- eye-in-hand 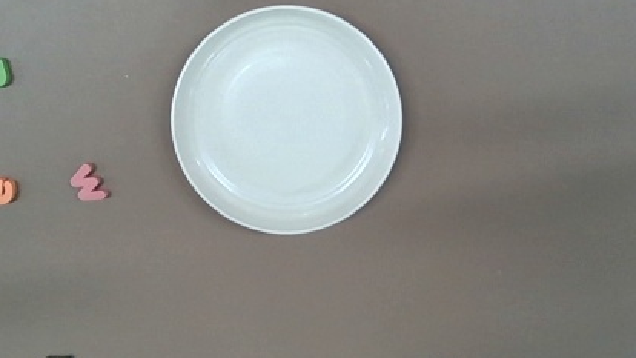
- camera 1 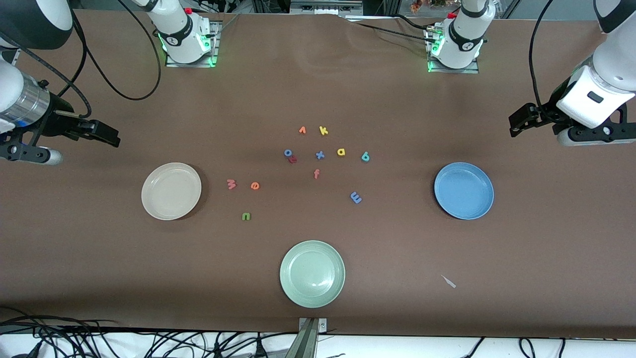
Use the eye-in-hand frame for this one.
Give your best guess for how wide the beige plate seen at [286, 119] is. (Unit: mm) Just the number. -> 200
